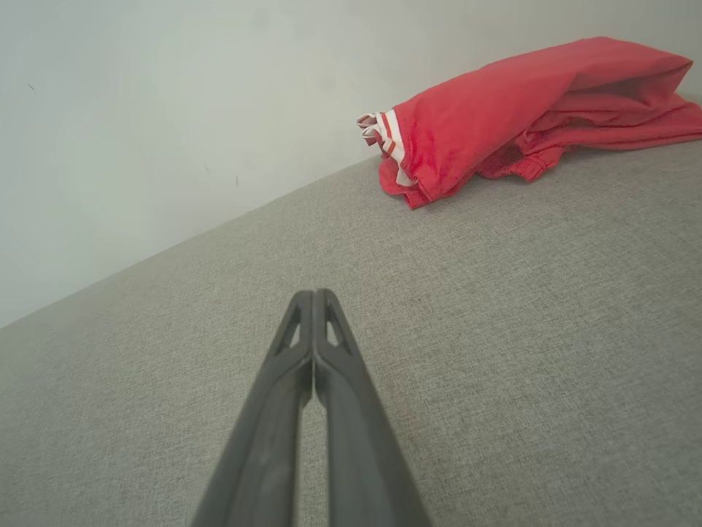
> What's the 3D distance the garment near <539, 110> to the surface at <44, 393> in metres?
0.445 meters
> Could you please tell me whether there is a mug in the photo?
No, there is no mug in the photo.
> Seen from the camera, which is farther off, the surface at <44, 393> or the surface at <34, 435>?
the surface at <44, 393>
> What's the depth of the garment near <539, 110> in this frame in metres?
0.257 meters
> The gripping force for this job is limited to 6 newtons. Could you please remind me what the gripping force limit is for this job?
The gripping force limit is 6 newtons.
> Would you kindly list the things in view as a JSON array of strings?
["red cloth item with white trim", "grey fabric surface", "pale wall", "gripper fingers"]
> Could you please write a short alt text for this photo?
A gripper points across a grey fabric surface towards a crumpled red cloth item with white trim beside a pale wall.
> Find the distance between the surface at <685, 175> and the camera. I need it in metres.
0.234 meters
